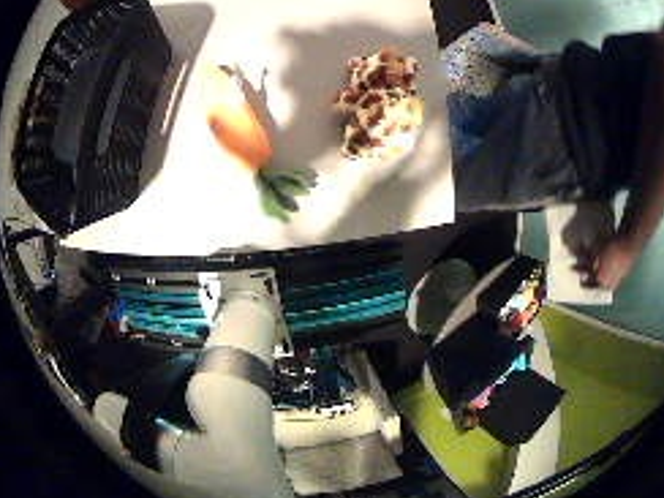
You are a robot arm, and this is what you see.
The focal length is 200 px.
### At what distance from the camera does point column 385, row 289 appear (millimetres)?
396 mm.

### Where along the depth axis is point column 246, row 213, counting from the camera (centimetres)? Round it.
27 cm.

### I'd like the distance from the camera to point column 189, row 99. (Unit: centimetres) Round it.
20 cm.

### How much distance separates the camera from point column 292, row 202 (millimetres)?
270 mm.

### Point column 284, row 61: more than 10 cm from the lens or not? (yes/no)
Yes.

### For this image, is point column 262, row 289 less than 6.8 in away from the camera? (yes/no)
No.

